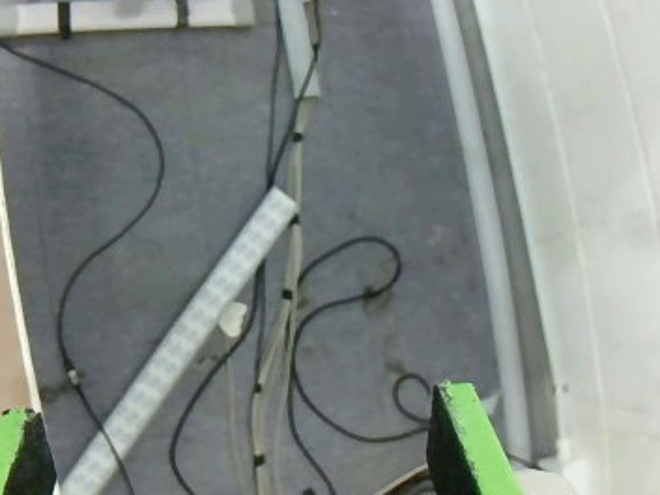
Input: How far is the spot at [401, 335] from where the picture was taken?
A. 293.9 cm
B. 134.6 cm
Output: B
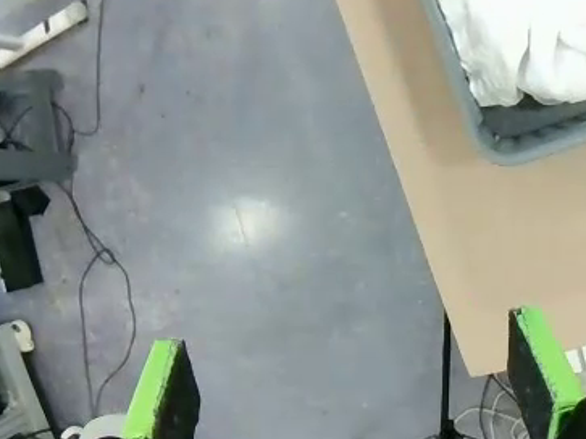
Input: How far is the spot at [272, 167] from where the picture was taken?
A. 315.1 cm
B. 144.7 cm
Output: B
